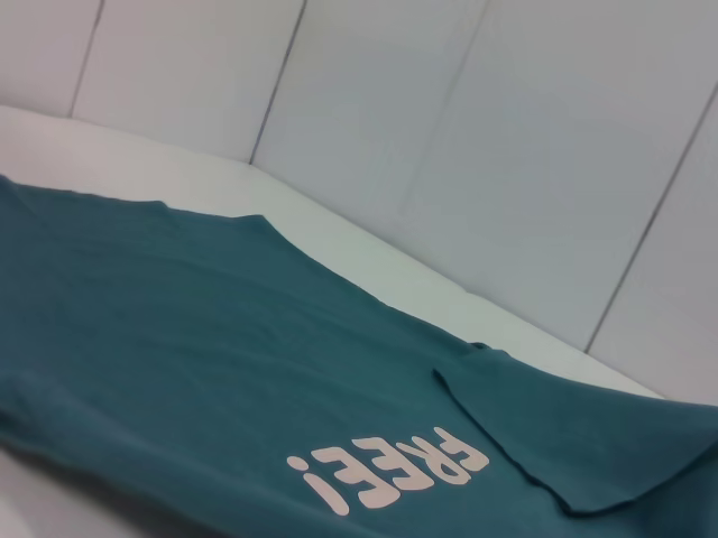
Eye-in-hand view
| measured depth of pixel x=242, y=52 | 51.6 inches |
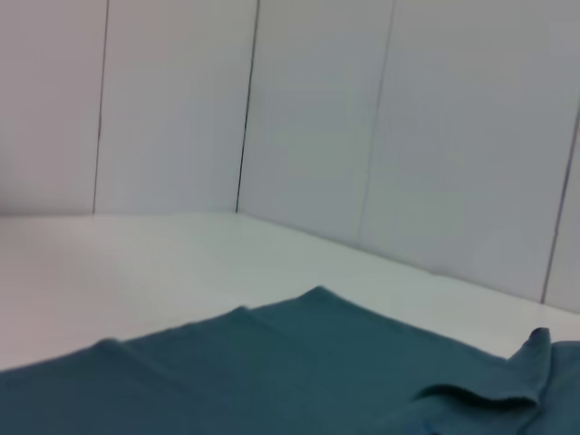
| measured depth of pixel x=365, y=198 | 46.8 inches |
